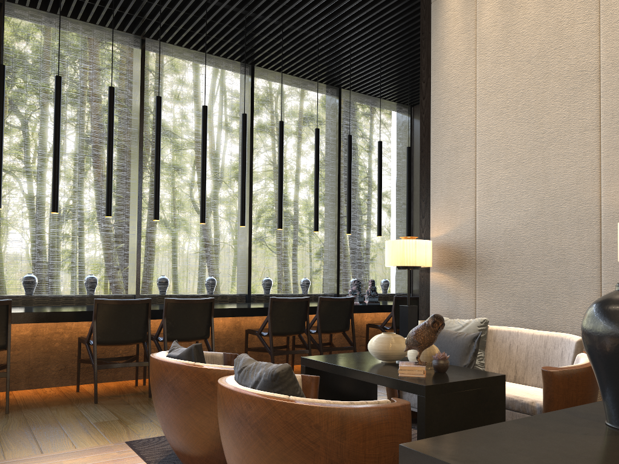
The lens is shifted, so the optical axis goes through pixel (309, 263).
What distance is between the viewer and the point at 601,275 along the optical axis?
3327mm

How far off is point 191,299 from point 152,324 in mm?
881

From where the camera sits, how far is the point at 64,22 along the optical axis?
6100 mm

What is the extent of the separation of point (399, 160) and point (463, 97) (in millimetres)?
4940

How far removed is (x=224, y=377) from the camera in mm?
2167

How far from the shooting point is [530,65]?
377 centimetres

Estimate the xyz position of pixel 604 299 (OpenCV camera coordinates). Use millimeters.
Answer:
(969, 119, 1759)

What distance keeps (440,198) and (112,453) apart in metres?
3.07

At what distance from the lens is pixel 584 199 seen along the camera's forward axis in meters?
3.42

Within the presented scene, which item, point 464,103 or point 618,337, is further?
point 464,103

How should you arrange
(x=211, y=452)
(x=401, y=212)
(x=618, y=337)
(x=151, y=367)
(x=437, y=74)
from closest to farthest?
(x=618, y=337)
(x=211, y=452)
(x=151, y=367)
(x=437, y=74)
(x=401, y=212)

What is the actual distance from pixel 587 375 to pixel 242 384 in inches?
73.0

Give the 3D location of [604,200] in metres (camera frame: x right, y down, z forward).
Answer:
(1.83, -0.39, 3.32)

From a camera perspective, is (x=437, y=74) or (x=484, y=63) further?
(x=437, y=74)

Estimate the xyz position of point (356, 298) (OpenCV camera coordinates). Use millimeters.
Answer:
(572, 423, 6445)

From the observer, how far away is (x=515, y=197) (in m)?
3.84

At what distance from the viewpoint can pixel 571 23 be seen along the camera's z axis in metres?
3.53

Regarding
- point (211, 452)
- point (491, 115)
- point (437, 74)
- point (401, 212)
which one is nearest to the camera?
point (211, 452)

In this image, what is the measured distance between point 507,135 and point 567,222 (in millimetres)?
820

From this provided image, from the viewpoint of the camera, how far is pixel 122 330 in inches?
175

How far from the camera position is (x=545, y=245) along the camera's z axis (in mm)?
3640

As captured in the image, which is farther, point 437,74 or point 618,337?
point 437,74

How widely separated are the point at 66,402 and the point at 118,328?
2.25 ft
